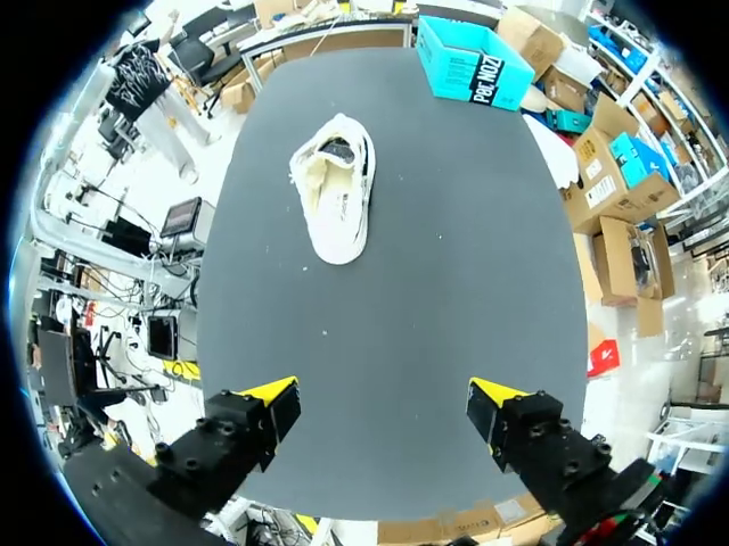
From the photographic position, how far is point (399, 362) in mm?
315

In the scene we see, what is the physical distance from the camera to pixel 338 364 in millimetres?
316

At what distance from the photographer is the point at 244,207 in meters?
0.366

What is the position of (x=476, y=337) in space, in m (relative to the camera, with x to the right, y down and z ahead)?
(0.137, 0.067, 0.318)

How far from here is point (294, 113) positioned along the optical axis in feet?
1.344

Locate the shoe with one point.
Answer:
[334,189]

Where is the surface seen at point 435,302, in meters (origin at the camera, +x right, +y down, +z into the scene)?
(0.077, 0.016, 0.328)

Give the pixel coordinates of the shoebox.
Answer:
(472, 60)

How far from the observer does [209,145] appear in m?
1.381

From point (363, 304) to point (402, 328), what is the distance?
2.46 inches

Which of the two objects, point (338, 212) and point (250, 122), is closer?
point (338, 212)

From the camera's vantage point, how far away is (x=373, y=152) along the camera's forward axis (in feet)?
1.171

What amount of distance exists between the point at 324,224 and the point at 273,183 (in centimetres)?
16.1

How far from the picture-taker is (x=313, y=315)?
1.078 feet

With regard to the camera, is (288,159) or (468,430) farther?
(288,159)

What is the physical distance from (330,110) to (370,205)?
0.914 feet

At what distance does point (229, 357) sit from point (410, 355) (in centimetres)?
28.3

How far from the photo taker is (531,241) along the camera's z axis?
345 mm

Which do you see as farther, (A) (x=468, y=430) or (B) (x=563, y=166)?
(B) (x=563, y=166)
